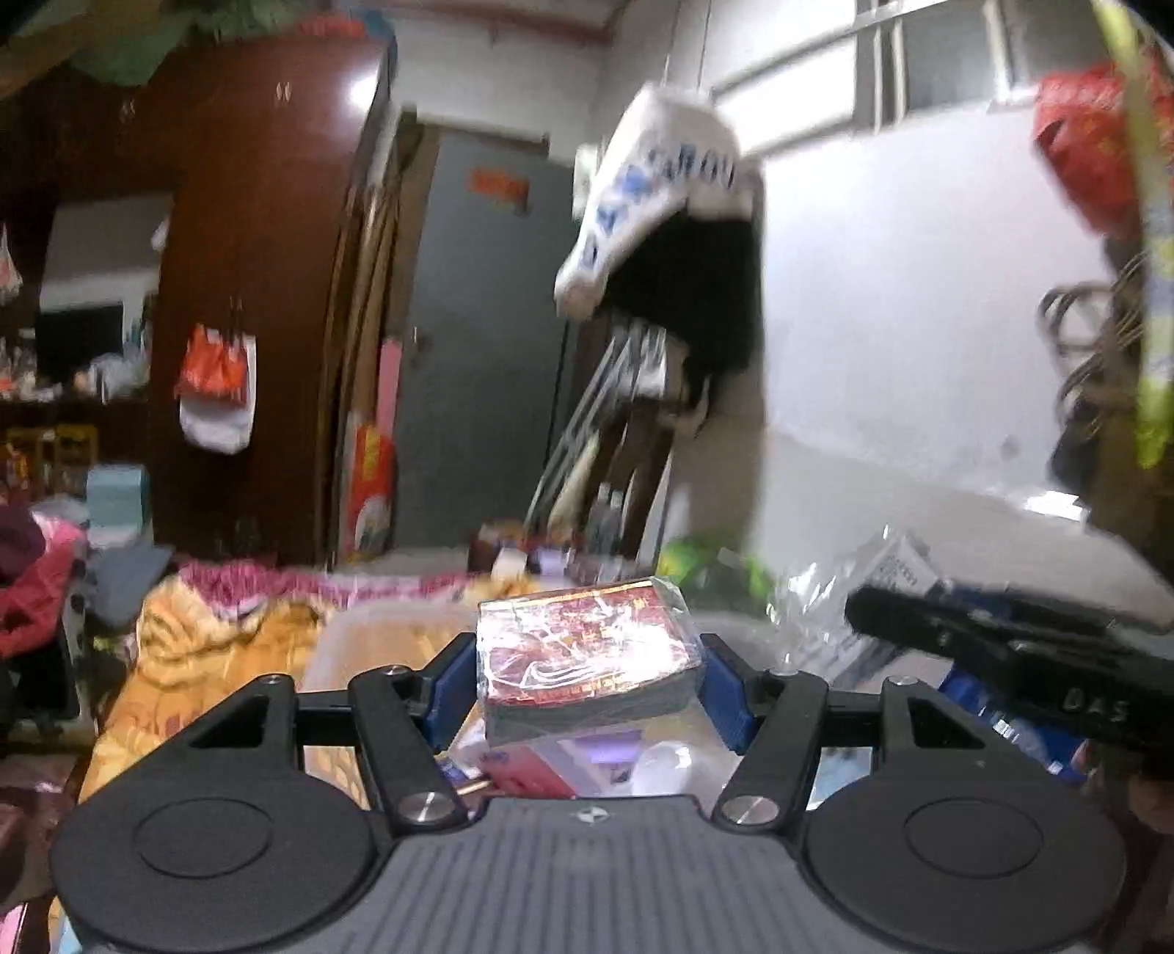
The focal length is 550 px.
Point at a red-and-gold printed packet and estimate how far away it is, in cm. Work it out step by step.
Location: (587, 649)
Opposite edges: (476, 675), (699, 639)
Apparent size = √((699 − 476)² + (675 − 639)²) = 226 px
True size ≈ 5.5 cm
Distance from the camera = focal length × true size / apparent size = 550 × 5.5 / 226 = 13.4 cm
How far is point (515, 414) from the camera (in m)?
2.533
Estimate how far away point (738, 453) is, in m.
1.250
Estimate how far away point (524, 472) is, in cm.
263.0
